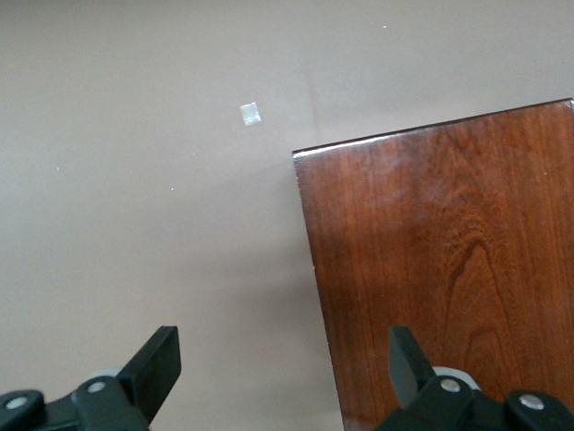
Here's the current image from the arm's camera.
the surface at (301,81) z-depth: 52.4 centimetres
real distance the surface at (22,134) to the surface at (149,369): 58.9 centimetres
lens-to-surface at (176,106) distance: 53.7 centimetres
